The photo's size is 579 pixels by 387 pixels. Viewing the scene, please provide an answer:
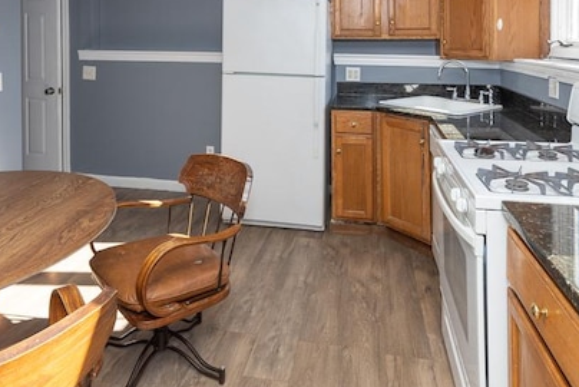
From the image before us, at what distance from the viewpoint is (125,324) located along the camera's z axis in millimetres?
2759

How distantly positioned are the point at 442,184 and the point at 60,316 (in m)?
1.54

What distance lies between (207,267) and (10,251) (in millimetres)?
849

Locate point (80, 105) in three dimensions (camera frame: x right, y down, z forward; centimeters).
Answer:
(-196, -83, 531)

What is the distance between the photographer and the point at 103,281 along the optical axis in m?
2.14

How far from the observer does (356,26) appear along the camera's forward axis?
4.42 meters

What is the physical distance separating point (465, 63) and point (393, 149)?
3.58 feet

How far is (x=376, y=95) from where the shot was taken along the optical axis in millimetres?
4756

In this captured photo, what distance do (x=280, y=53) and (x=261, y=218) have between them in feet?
3.97

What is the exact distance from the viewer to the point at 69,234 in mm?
1710

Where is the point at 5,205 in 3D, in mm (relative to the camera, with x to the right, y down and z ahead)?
(-1001, 44, 1980)

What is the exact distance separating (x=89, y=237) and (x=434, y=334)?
1.73 m

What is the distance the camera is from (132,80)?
5.19 m

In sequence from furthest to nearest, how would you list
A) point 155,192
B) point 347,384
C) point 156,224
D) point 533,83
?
point 155,192
point 156,224
point 533,83
point 347,384

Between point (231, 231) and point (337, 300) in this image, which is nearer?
point (231, 231)

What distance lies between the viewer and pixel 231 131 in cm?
427

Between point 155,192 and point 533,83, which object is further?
point 155,192

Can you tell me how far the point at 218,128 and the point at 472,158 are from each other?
10.5 ft

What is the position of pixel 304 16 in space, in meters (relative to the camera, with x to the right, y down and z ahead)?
(0.10, -1.24, 4.02)

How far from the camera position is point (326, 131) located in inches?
168

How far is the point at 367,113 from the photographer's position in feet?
13.5

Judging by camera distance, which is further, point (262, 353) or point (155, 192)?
point (155, 192)

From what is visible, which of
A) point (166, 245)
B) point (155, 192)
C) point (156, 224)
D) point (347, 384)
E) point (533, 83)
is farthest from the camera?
point (155, 192)
